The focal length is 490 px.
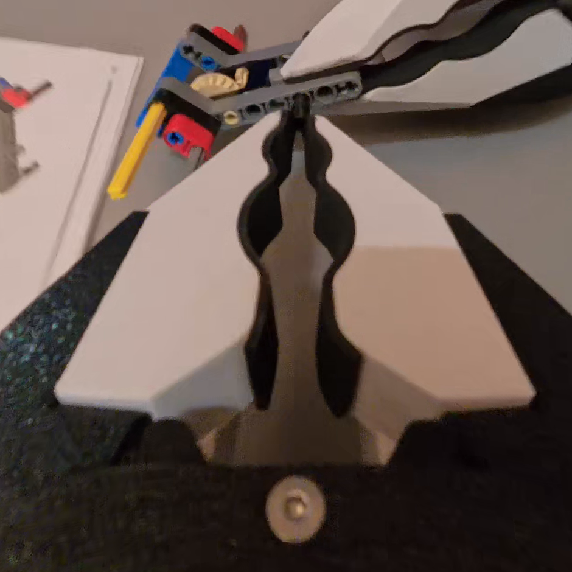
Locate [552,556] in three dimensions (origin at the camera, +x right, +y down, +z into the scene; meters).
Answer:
(0.026, 0.024, 0.053)

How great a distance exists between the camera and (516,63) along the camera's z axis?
0.504 ft

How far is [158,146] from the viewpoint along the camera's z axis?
0.591 ft

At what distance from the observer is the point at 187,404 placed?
0.071 m

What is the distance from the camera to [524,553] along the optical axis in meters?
0.054

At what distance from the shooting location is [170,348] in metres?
0.075

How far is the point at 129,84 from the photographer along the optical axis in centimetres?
18.4

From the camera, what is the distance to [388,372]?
7.1cm

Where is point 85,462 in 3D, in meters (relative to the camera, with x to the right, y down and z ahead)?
(-0.023, 0.019, 0.064)

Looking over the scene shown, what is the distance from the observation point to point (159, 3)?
19.6 cm

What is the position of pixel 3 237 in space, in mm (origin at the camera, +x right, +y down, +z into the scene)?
(-93, -19, 164)

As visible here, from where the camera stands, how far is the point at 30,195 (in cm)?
16.9
